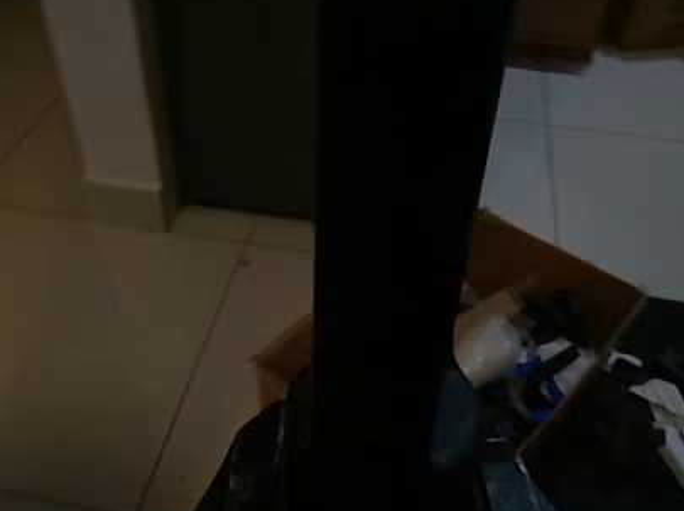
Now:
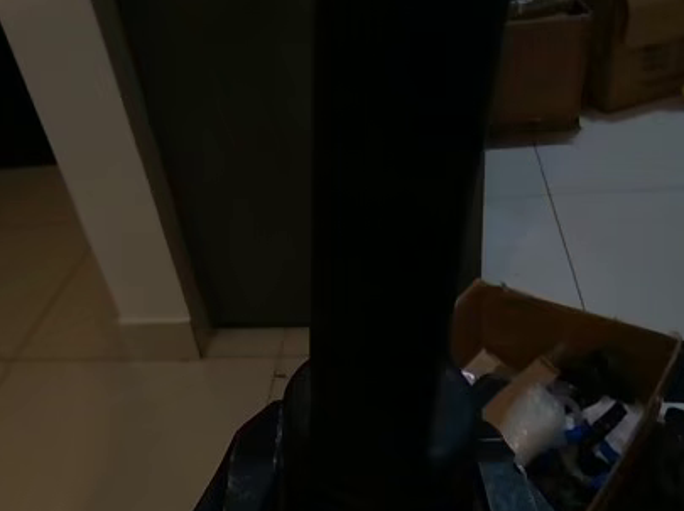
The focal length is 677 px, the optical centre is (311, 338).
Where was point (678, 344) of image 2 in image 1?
[642, 298]
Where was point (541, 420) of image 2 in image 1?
[497, 350]
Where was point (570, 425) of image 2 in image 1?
[522, 359]
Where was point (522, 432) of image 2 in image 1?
[477, 358]
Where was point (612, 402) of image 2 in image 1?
[567, 343]
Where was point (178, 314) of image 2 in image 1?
[148, 182]
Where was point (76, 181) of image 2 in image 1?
[57, 14]
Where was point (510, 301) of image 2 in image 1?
[490, 226]
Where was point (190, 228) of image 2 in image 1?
[173, 91]
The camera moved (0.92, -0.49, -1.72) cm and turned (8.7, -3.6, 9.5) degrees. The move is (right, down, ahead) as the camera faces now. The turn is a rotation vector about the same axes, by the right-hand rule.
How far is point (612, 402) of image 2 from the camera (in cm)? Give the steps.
In image 1: (567, 343)
Lens distortion: small
Without the rotation = (567, 343) rotated by (-8.7, 3.6, -9.5) degrees = (625, 400)
Shift in x = 625 - 612 = 13 px
Pixels from centre = 625 - 311 = 314 px
Depth = (focal length · move right - pixels from centre · move ahead) / shift = (677 · 0.92 - 314 · (-1.72)) / 13 = (622.84 - (-540.08)) / 13 = 1162.92 / 13 = 89.5 cm
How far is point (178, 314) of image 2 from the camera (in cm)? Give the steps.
In image 1: (148, 182)
Lens distortion: small
Without the rotation = (148, 182) rotated by (-8.7, 3.6, -9.5) degrees = (181, 313)
Shift in x = 181 - 178 = 3 px, too small to triangulate
Depth by eye ≈ 117.2 cm
